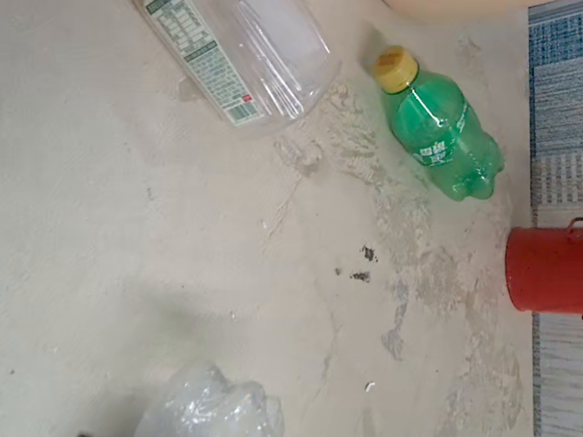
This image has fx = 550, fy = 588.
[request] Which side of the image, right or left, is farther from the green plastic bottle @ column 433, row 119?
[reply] left
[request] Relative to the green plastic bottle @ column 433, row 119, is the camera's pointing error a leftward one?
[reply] yes
